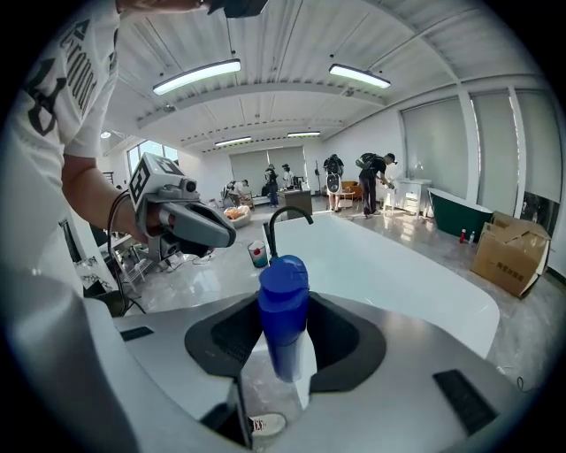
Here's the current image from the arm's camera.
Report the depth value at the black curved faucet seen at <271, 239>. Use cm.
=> 65.9 centimeters.
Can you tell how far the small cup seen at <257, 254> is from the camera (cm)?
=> 162.5 centimeters.
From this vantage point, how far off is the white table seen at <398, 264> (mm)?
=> 608 millimeters.
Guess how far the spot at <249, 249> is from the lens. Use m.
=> 1.612 meters.
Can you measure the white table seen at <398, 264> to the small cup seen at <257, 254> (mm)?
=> 1417 millimeters.
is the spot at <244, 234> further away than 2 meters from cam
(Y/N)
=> Y.
